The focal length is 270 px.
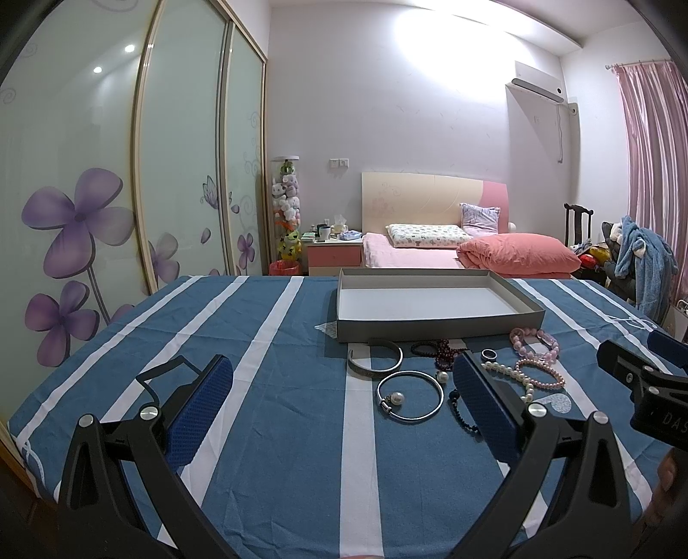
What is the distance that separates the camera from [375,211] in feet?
7.465

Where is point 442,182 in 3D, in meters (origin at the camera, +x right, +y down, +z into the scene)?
(0.896, -0.877, 2.185)

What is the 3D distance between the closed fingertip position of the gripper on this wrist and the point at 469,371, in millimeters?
64

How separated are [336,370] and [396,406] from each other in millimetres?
84

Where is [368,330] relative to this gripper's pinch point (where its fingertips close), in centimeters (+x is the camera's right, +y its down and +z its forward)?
(3.1, 3.0, 19.9)

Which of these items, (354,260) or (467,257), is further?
(354,260)

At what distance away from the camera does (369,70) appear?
1.897m

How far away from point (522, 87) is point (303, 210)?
2771mm

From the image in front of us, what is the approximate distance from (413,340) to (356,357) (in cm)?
8.2

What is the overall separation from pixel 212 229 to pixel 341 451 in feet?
4.941

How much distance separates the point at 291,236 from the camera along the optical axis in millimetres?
2215

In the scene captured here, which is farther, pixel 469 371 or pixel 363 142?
pixel 363 142

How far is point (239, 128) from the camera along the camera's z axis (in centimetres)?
159.7

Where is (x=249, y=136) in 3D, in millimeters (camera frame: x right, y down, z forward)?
(-747, -1129, 1799)

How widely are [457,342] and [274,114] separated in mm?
2474

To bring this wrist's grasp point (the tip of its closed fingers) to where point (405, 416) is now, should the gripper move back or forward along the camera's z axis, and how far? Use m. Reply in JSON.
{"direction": "forward", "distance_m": 0.089}

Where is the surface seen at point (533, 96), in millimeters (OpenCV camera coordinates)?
(2130, -2044, 1840)

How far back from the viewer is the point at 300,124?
208.3 cm

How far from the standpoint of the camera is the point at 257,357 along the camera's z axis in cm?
30.5

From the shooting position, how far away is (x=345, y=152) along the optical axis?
85.49 inches

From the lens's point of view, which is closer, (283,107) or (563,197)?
(283,107)

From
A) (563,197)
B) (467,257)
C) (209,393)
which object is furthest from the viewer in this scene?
(563,197)

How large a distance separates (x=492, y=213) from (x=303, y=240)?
1.753 m

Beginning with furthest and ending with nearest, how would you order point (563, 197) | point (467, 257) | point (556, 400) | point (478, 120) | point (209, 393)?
point (563, 197) > point (478, 120) > point (467, 257) > point (556, 400) > point (209, 393)

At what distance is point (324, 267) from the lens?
2.170 metres

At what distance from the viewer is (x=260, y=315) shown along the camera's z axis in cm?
40.9

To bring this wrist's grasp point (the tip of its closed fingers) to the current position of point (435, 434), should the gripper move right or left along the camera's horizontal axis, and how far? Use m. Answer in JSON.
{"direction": "right", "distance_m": 0.081}
